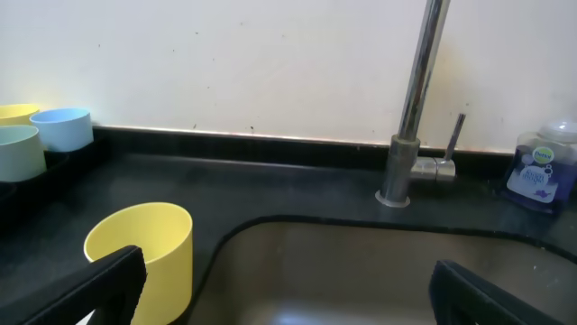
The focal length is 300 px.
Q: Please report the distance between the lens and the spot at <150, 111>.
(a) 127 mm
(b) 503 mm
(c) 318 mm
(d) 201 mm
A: b
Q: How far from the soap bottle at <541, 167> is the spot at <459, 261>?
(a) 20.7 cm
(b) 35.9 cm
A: a
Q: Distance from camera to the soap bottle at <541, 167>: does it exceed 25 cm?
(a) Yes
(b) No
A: a
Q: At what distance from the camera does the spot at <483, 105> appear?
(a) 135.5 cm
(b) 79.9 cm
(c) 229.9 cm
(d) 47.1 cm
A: d
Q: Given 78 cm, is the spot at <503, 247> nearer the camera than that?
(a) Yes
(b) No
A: a
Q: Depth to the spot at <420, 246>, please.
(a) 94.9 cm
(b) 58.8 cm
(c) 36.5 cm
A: c
